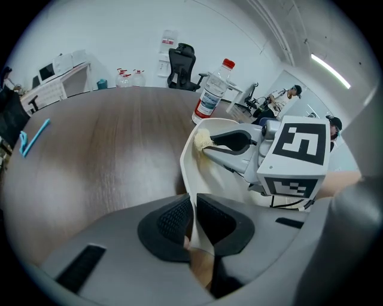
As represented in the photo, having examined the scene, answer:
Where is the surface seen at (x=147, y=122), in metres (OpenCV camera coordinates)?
(-0.139, -0.091, 0.256)

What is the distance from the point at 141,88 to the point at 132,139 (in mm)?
335

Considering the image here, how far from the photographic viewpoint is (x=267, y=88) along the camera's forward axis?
9.914 ft

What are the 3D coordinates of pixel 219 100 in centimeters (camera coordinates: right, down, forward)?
(8.1, -15.6, 24.9)

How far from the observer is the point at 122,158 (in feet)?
0.58

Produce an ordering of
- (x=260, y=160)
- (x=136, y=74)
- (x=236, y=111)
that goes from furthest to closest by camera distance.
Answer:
(x=236, y=111)
(x=136, y=74)
(x=260, y=160)

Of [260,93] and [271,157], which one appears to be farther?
[260,93]

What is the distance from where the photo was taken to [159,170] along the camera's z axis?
19.2 centimetres

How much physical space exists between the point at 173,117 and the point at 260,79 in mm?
4691

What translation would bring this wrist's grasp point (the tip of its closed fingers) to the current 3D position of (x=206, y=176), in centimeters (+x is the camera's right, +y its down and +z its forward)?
(2.4, 0.7, 9.9)

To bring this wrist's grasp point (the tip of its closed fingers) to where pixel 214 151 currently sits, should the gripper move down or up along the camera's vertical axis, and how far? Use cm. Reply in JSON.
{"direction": "up", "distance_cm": 5.4}

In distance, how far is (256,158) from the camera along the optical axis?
10.9 centimetres

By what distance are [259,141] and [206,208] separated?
0.12 m

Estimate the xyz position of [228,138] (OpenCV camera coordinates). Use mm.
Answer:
(72, -27, 176)

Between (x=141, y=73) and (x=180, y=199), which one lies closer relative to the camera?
(x=180, y=199)

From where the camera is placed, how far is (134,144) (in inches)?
8.00

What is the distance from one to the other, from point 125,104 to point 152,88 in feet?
0.64

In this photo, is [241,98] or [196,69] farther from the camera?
[241,98]

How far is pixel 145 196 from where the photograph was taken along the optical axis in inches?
6.08

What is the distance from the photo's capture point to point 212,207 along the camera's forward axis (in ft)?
0.26

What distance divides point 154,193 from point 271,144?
0.690ft

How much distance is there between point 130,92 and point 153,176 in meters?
0.40

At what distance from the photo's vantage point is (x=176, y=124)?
0.29 metres

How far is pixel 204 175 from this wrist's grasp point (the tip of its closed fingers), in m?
0.10

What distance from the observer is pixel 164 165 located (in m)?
0.20

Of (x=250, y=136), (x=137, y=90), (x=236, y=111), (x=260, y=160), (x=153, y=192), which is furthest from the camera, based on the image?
(x=236, y=111)

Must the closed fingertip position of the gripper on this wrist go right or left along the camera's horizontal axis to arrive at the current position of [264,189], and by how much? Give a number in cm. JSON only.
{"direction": "right", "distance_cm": 8.3}
